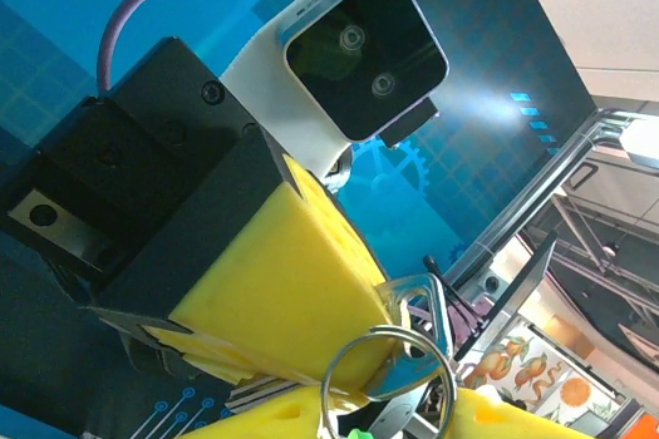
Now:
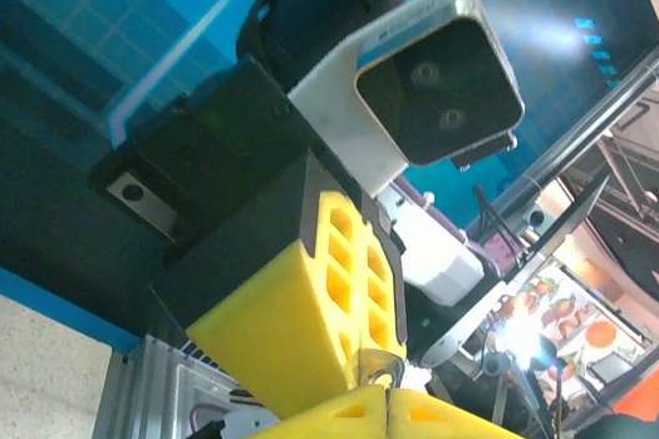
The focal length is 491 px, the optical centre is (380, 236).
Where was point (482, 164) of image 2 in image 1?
[434, 234]
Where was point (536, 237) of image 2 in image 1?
[492, 302]
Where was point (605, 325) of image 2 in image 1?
[578, 382]
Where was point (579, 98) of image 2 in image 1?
[522, 165]
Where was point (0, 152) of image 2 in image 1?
out of view
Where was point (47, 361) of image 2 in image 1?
out of view
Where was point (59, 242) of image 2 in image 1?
out of view
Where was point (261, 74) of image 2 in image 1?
moved
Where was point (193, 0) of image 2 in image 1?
hidden
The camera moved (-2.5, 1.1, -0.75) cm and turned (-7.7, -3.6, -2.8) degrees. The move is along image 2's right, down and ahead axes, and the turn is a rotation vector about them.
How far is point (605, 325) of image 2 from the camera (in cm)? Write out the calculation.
In image 1: (578, 382)
Lens distortion: small
With the camera's turn undone = (578, 382) rotated by (7.7, 3.6, 2.8) degrees = (602, 326)
Shift in x = 602 - 605 = -3 px, too small to triangulate
Depth by eye ≈ 371.0 cm
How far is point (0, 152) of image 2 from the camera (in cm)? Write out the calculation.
In image 1: out of view, so can't triangulate
Depth by eye ≈ 58.9 cm
